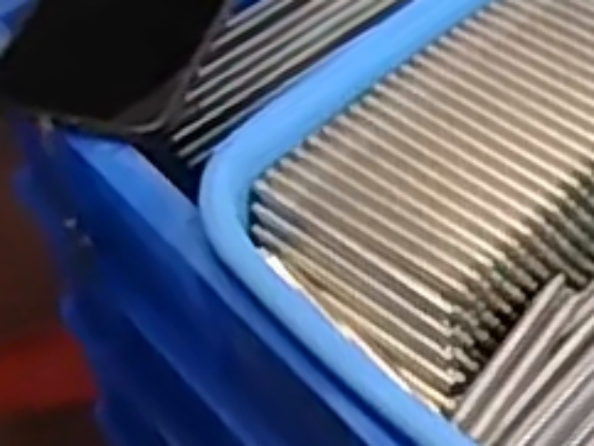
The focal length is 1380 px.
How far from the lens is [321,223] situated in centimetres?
51.5

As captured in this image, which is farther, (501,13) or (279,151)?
(501,13)

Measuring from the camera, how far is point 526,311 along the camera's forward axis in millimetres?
516

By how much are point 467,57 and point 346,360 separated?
170 mm

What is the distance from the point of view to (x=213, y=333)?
58.7 centimetres

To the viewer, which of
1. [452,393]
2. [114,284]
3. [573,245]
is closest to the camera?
[452,393]

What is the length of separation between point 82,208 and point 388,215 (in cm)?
13.2

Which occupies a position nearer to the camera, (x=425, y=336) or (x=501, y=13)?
(x=425, y=336)

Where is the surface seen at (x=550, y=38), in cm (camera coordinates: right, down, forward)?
(10.8, -7.9, 58.1)

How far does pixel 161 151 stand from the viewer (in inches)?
20.82

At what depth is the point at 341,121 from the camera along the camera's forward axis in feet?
1.77

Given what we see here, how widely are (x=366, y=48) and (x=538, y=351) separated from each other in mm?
139

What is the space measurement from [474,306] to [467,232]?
0.03m

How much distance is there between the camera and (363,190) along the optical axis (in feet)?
1.72

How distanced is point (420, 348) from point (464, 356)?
17mm

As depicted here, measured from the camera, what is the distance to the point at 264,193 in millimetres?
517

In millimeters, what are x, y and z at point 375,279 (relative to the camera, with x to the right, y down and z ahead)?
(29, 21, 505)

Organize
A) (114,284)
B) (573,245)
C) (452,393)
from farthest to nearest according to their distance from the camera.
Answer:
(114,284) → (573,245) → (452,393)

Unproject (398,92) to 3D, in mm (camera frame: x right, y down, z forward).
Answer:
(41, -53, 556)

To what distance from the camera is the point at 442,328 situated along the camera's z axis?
493 mm

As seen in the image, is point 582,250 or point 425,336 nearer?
point 425,336

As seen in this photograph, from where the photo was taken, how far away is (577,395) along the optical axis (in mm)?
500
